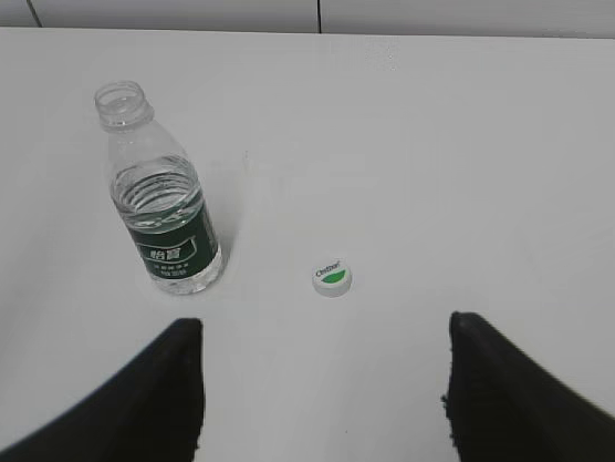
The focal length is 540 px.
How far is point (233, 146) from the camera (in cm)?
55.2
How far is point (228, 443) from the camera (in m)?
0.35
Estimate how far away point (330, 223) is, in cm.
47.9
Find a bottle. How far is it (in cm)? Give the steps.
Pixel: (154, 183)
Edge pixels: (104, 85), (205, 288)
Apparent span = sqrt((205 - 104)^2 + (288 - 85)^2) = 227 px
Actual span ≈ 16.3 cm
Depth = focal length * actual span / apparent span = 540 * 16.3 / 227 = 38.8 cm
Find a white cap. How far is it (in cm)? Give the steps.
Pixel: (333, 274)
Edge pixels: (312, 278), (351, 278)
Apparent span = 351 - 312 = 39 px
Actual span ≈ 3.0 cm
Depth = focal length * actual span / apparent span = 540 * 3.0 / 39 = 41.5 cm
